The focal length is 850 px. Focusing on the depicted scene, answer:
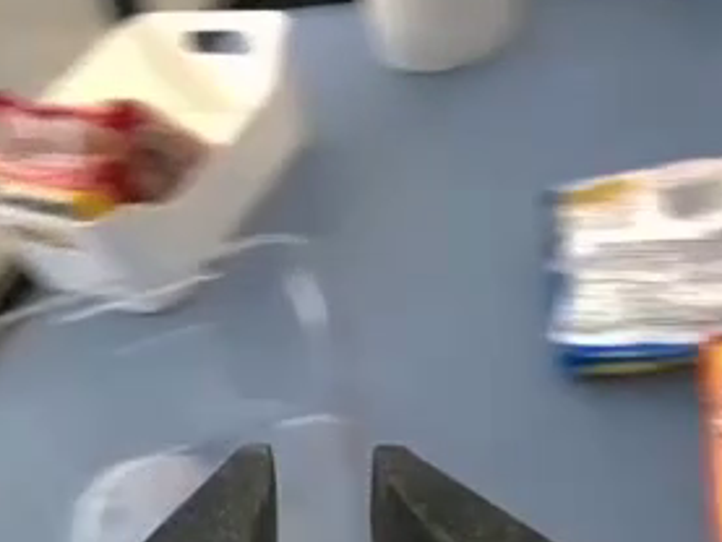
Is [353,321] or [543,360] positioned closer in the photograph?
[543,360]

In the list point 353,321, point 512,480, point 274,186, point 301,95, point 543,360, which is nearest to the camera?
point 512,480

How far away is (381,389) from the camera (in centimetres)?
40.7

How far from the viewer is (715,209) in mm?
388

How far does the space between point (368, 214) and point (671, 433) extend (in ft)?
0.707

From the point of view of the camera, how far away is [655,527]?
0.328m

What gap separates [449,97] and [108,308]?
0.256 metres

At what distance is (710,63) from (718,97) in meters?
0.033

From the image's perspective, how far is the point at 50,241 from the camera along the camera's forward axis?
0.469m

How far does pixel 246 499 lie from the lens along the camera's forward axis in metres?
0.085

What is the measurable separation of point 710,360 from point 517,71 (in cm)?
27.2

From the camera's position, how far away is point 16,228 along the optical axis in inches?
18.71

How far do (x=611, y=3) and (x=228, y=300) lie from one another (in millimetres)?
322

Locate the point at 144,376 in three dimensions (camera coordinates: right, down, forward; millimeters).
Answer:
(-121, 59, 456)

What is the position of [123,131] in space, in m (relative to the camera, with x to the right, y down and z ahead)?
(-0.125, -0.073, 0.435)

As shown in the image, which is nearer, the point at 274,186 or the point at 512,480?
the point at 512,480

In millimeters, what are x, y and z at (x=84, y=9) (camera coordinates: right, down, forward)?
(-1017, -959, 3054)

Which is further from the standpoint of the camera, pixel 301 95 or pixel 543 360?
pixel 301 95

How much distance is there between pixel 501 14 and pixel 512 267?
0.214 m

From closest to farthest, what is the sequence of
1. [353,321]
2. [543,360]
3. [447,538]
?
[447,538] → [543,360] → [353,321]

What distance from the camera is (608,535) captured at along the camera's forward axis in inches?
12.99

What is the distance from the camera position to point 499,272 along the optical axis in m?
0.444

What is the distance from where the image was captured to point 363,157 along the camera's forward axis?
544 mm
